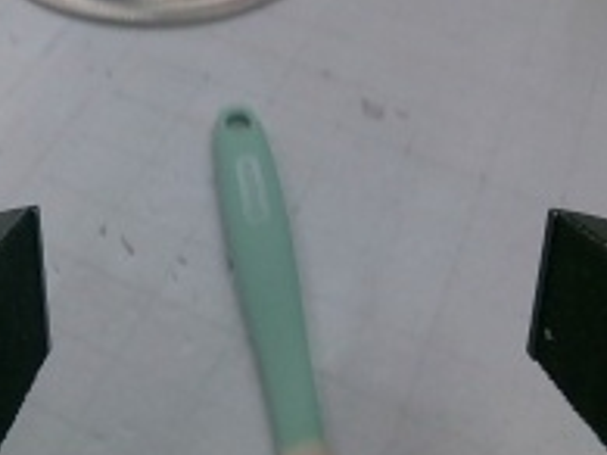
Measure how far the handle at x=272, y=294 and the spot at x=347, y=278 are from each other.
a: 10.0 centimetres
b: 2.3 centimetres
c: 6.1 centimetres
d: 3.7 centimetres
b
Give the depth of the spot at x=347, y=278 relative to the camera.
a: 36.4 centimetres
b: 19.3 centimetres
b
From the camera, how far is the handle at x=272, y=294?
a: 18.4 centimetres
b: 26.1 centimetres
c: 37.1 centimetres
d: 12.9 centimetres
a
